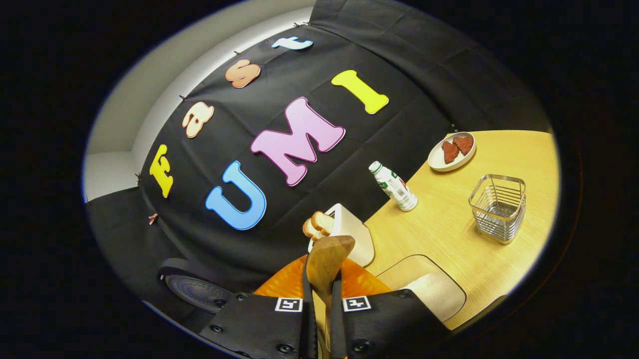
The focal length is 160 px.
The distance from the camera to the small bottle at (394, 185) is 422mm.
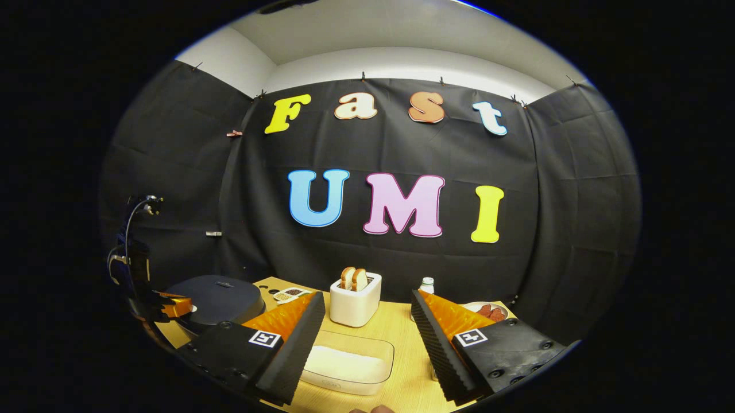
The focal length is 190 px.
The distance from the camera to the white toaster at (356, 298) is 480mm.
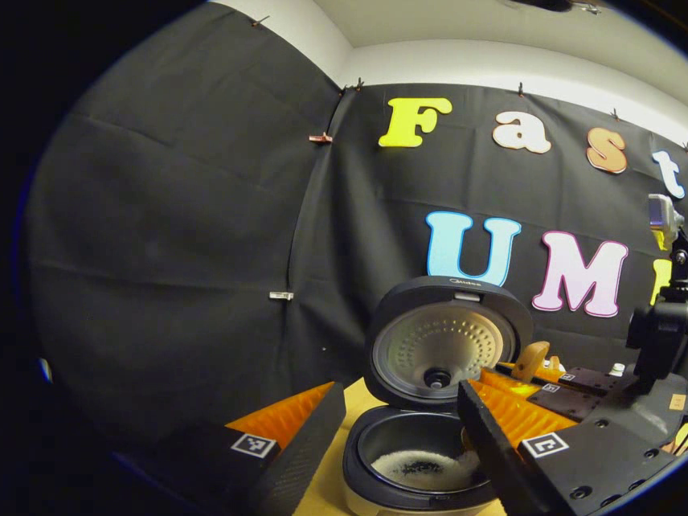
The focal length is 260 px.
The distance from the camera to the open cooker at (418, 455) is 297mm.
